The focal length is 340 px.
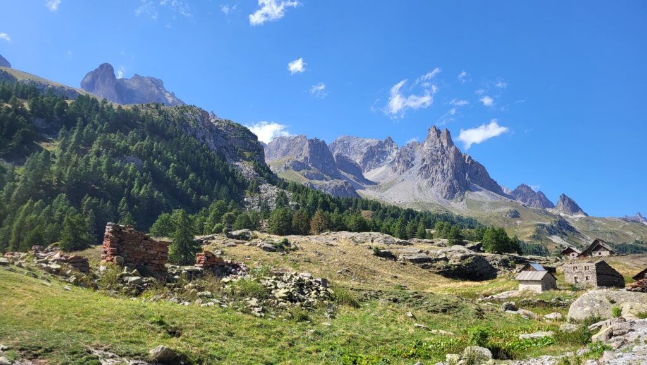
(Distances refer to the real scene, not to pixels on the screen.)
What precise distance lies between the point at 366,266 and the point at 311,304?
120 ft

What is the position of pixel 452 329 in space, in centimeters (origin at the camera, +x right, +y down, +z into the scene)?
(750, 855, 1973)

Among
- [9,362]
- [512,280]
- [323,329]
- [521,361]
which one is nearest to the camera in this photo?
[9,362]

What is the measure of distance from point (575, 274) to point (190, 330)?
6109cm

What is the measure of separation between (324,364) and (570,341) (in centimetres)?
920

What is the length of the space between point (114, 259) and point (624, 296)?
34.7 metres

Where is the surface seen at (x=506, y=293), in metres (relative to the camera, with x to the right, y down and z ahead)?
(24.26, 14.66, 44.88)

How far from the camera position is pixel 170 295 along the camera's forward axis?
57.2ft

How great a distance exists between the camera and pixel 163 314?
13844 mm

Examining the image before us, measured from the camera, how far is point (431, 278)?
2376 inches

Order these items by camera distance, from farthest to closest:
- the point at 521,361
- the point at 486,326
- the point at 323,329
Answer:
the point at 486,326 → the point at 323,329 → the point at 521,361

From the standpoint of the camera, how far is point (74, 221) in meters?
52.8

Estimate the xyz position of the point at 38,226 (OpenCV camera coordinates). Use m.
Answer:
(-46.77, 7.25, 55.47)

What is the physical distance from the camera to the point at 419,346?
14.8 m

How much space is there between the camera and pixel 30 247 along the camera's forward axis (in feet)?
166

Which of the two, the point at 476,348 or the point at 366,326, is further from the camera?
the point at 366,326

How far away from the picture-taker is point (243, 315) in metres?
16.0

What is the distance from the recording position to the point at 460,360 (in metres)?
10.9

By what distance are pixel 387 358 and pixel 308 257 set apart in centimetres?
4246

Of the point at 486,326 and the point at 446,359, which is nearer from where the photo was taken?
the point at 446,359

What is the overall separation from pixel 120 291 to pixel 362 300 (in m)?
15.5

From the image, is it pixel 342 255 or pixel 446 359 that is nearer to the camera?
pixel 446 359

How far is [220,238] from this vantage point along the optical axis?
6581 cm
